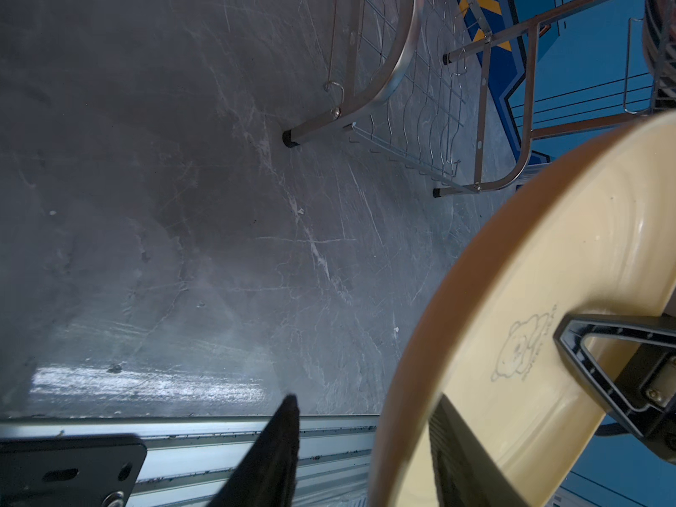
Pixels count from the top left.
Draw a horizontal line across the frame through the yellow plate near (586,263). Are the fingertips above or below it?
In the frame, the fingertips are below the yellow plate near (586,263).
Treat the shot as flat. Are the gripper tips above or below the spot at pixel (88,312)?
In the shot, the gripper tips are below the spot at pixel (88,312).
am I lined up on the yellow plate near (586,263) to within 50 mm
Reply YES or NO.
NO
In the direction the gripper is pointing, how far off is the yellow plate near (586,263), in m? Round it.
The yellow plate near (586,263) is 0.06 m ahead.
